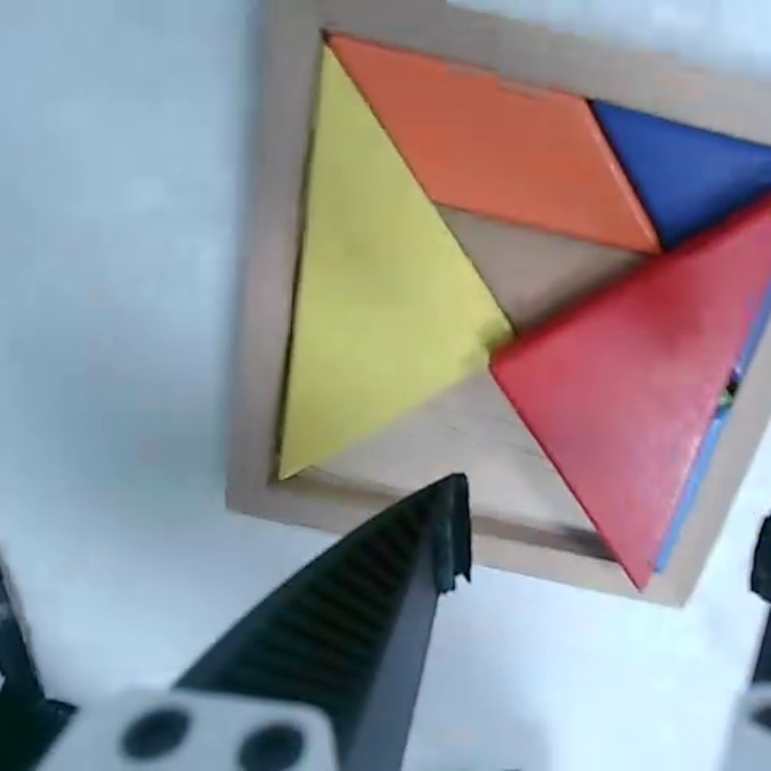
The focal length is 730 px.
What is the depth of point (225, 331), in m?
0.178
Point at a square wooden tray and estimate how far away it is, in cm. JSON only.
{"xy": [275, 241], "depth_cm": 16.2}
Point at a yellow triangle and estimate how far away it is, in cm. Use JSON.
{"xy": [371, 307], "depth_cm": 16.0}
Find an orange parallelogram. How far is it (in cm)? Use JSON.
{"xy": [490, 135], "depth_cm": 14.7}
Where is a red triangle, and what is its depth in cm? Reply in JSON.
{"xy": [651, 378], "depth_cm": 16.2}
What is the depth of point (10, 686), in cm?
23.1
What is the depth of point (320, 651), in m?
0.088
